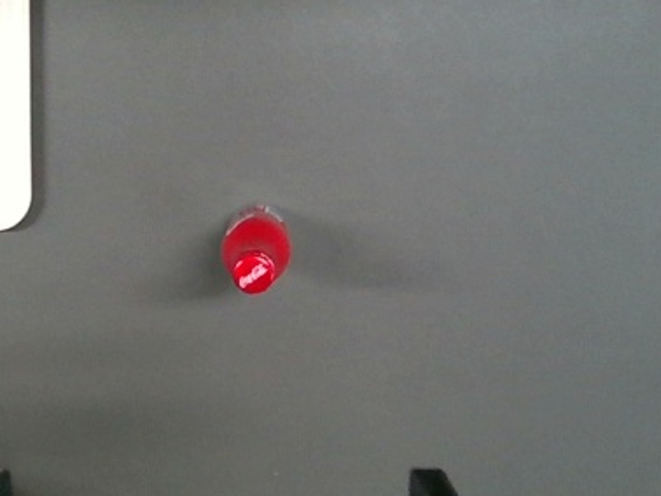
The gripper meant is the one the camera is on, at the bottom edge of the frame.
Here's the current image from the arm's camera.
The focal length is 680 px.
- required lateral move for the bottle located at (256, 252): right
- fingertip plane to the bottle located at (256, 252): 0.326m
